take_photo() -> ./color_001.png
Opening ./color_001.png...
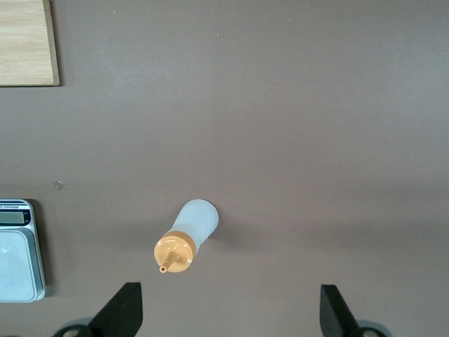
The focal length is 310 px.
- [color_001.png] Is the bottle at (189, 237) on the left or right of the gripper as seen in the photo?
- Relative to the gripper, the bottle at (189, 237) is on the left.
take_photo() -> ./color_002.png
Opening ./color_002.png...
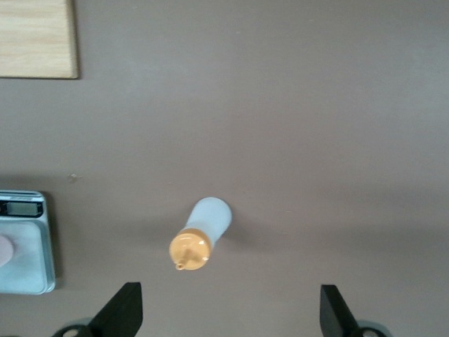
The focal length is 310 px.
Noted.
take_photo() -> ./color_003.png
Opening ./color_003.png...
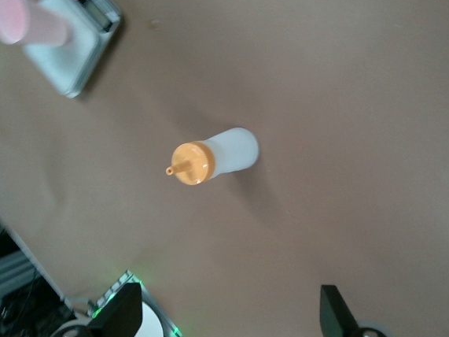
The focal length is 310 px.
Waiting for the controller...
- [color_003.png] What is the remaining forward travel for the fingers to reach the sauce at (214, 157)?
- The fingertips would draw even with the sauce at (214, 157) after a forward move of 236mm.
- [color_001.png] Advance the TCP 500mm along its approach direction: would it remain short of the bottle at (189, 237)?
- No
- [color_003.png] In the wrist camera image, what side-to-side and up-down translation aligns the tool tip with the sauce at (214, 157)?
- Depth aside, aligning with the sauce at (214, 157) needs a move of 37mm to the left and 62mm up.
